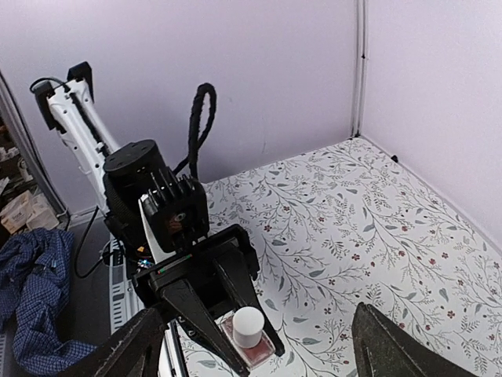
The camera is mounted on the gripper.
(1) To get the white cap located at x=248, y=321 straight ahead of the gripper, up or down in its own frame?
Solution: down
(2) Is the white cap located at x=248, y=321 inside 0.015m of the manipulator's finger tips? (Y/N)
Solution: N
